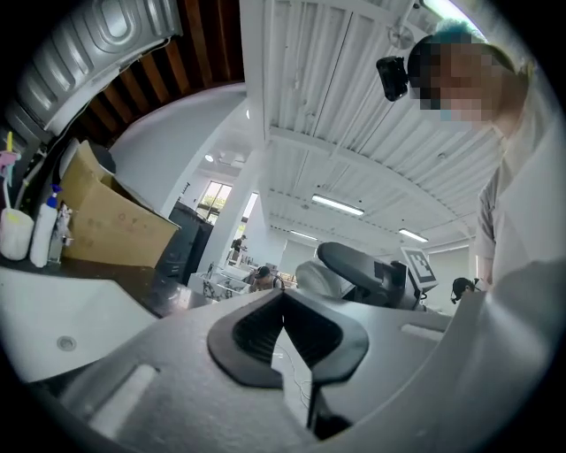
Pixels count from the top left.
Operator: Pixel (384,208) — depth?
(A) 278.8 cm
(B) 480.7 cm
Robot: (A)
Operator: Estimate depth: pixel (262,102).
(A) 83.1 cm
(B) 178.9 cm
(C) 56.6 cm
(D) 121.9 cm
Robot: (D)
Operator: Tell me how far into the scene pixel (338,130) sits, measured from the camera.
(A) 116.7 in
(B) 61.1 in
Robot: (B)
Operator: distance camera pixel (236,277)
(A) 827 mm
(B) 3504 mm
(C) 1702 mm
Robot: (C)
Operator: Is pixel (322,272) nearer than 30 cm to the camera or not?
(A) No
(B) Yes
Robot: (B)
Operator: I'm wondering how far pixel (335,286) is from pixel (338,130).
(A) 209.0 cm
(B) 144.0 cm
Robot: (A)
